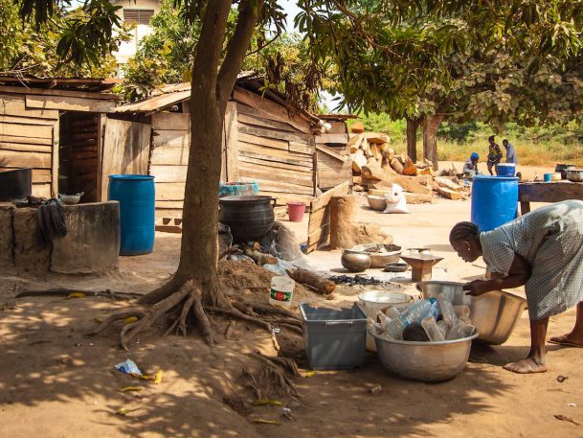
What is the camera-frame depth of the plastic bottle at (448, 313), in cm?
427.0
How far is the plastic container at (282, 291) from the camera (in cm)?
587.1
